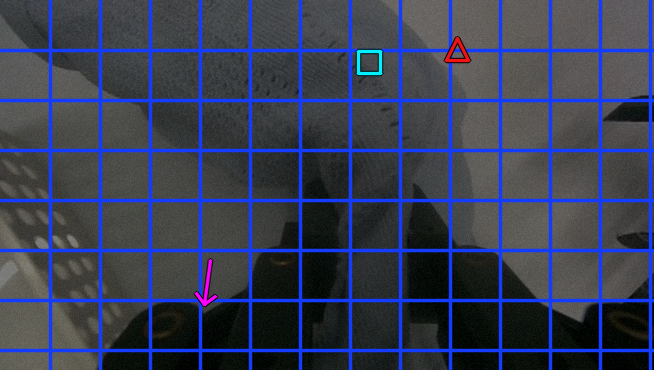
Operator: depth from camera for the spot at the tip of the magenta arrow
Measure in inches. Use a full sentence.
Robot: The estimated depth of the spot at the tip of the magenta arrow from the camera is 8.8 inches.
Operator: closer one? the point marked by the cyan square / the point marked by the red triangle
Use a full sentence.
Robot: Of the point marked by the cyan square and the point marked by the red triangle, the lower depth value goes to the point marked by the cyan square.
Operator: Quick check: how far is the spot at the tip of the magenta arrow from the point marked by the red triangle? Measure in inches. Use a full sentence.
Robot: distance from the spot at the tip of the magenta arrow to the point marked by the red triangle is roughly 11.5 inches
